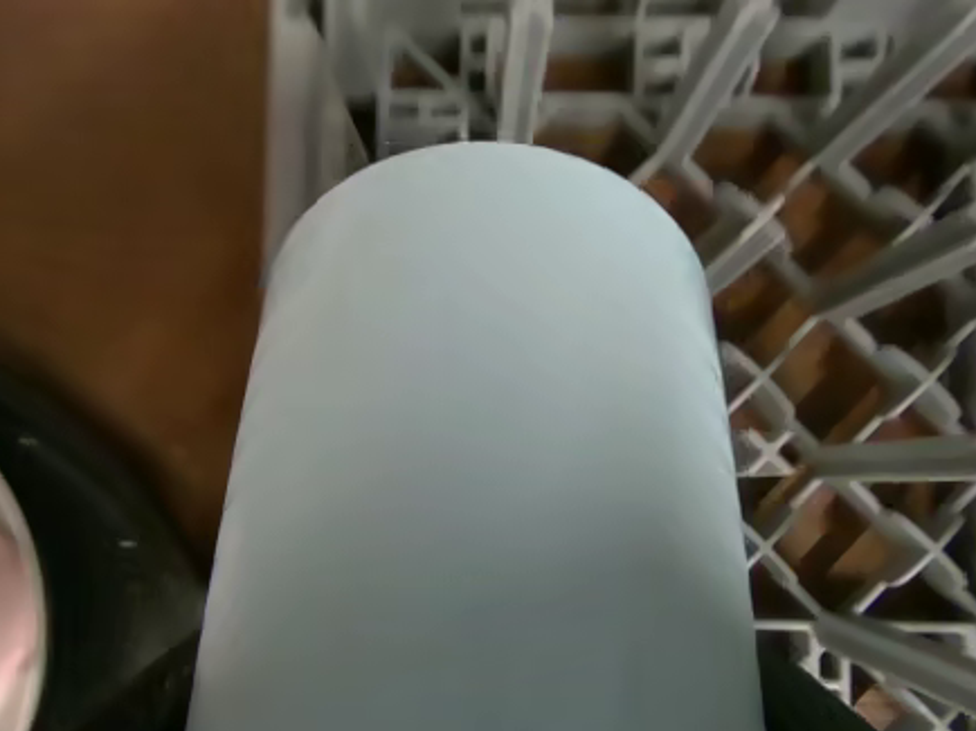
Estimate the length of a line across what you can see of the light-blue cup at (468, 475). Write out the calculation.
Actual size ≈ 6.2 cm
Edge pixels: (230, 475), (736, 475)
Size in the image = 736 - 230 = 506 px
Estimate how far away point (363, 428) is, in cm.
7.7
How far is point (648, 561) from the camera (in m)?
0.07
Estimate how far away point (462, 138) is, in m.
0.25
